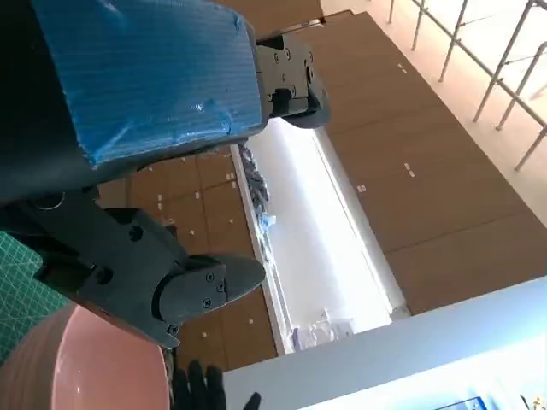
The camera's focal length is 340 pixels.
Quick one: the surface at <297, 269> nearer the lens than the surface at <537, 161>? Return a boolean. true
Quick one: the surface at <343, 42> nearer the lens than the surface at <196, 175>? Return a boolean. false
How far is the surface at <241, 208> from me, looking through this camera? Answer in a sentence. In this image, the depth of the surface at <241, 208> is roughly 2.23 metres.
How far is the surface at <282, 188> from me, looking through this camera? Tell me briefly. The scene depth at the surface at <282, 188> is 2.53 metres.
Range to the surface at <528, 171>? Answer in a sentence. By my estimate, the surface at <528, 171> is 2.48 metres from the camera.
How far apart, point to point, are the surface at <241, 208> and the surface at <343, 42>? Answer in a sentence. Measured point to point, the surface at <241, 208> and the surface at <343, 42> are 1.77 metres apart.
